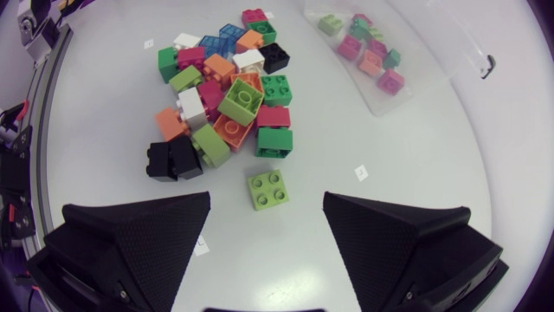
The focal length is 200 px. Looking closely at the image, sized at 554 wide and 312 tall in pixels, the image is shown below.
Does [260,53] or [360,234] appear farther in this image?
[260,53]

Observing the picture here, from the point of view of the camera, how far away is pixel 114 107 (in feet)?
0.63

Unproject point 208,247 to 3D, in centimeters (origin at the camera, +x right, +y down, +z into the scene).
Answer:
(-5.9, 9.8, 16.7)

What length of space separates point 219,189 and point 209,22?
9.84 inches

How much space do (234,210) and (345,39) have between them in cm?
25.8

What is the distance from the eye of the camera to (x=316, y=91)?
0.24m

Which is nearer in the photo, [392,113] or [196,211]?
[196,211]

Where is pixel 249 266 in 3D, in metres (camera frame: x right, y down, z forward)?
(-0.019, 0.118, 0.167)

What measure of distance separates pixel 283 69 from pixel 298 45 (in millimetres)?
59

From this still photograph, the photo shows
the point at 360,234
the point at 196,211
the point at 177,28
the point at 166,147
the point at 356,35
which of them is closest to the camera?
the point at 360,234

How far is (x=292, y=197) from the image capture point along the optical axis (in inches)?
7.69

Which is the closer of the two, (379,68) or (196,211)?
(196,211)

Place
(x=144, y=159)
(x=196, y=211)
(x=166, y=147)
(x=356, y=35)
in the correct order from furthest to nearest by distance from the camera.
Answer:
(x=356, y=35), (x=144, y=159), (x=166, y=147), (x=196, y=211)

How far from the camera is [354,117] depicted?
239 mm

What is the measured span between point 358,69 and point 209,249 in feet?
0.92

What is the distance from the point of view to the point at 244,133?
7.74 inches

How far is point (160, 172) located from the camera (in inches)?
5.97

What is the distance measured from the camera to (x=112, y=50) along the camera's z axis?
21.7cm

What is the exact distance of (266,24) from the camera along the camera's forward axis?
0.804ft

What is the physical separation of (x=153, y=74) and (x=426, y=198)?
1.402 ft

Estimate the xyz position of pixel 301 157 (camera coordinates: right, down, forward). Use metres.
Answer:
(0.035, 0.012, 0.210)

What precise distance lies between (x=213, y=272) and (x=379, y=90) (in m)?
0.28

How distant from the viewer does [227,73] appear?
0.19 meters
